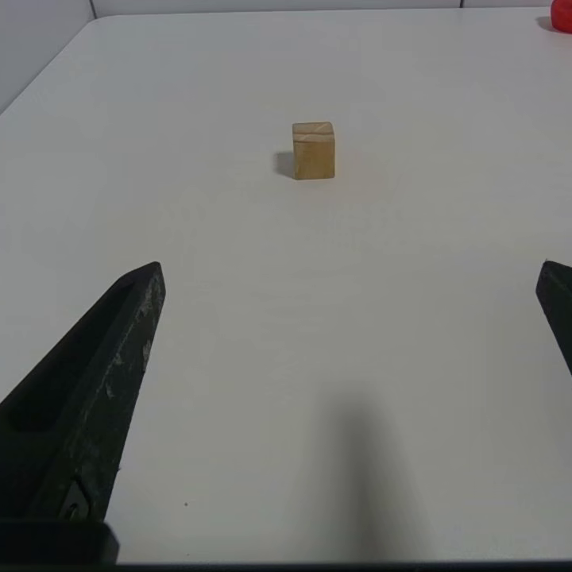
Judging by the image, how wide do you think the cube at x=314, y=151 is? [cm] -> About 2.6 centimetres.
